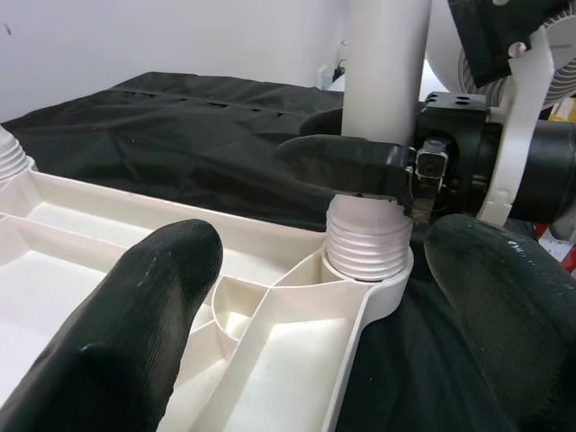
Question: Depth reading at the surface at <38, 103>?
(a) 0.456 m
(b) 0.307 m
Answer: a

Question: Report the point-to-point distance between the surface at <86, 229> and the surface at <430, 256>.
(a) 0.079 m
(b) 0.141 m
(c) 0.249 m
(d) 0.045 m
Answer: c

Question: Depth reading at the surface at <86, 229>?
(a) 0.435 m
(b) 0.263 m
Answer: b

